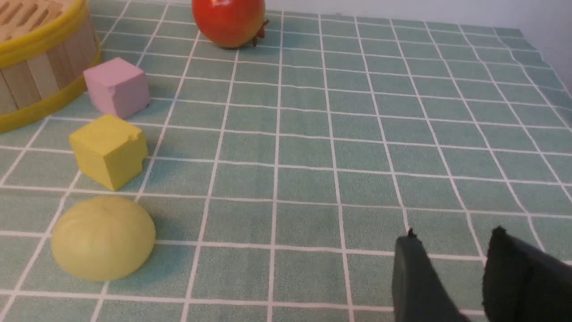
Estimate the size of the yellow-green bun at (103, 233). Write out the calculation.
Actual span ≈ 4.9 cm
Edges: (103, 196), (103, 281)
Span in the image = 281 − 196 = 85 px
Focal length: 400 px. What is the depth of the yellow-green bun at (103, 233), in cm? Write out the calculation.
Depth = focal length × actual span ÷ span in the image = 400 × 4.9 ÷ 85 = 23.1 cm
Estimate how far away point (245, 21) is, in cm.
41.9
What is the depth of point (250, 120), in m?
0.368
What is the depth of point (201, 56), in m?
0.439
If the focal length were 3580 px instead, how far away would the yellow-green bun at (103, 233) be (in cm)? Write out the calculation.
Depth = focal length × actual span ÷ span in the image = 3580 × 4.9 ÷ 85 = 206.4 cm
